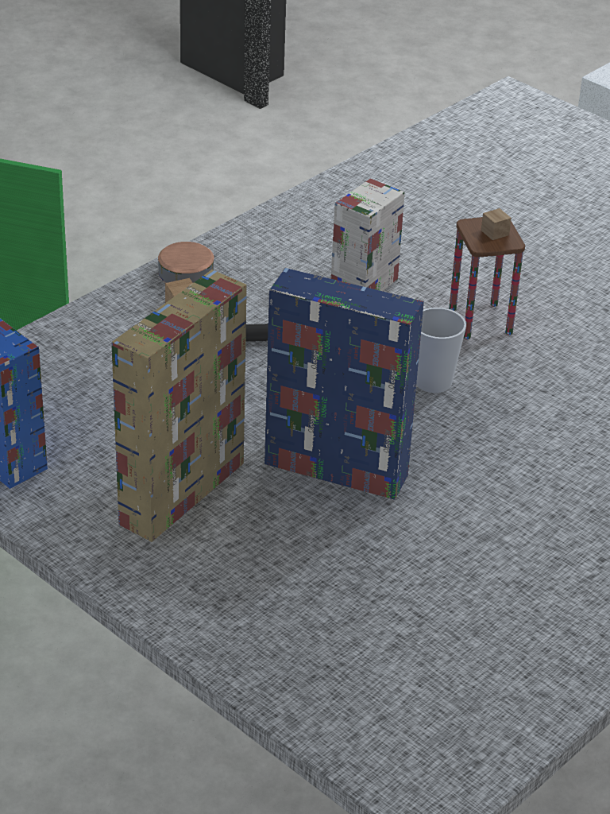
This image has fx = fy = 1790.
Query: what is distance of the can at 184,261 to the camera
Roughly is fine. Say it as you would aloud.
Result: Nine feet
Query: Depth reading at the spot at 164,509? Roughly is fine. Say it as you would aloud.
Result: Seven feet
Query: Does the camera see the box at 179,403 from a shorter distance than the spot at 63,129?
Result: Yes
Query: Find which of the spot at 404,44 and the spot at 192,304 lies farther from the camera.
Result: The spot at 404,44
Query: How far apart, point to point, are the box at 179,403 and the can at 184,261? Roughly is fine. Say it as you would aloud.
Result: Two feet
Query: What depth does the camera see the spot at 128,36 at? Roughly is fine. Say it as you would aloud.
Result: Seventeen feet
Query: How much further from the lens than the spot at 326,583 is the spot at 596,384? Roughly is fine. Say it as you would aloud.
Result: One foot
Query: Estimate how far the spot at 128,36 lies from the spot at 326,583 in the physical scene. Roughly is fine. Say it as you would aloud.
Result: Ten feet
